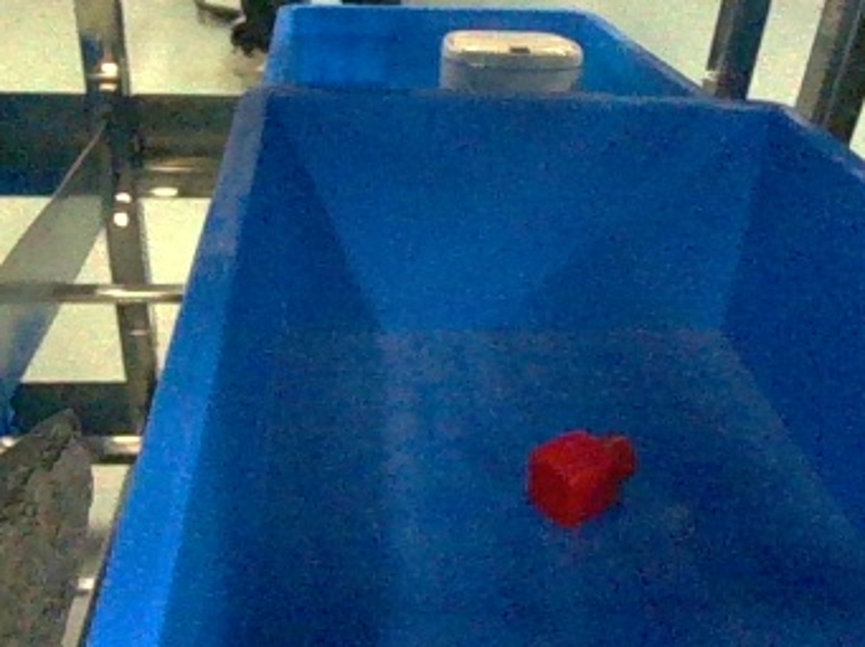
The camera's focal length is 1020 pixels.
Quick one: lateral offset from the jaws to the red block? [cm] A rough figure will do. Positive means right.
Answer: +7
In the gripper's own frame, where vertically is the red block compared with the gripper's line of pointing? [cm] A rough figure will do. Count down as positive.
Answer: +30
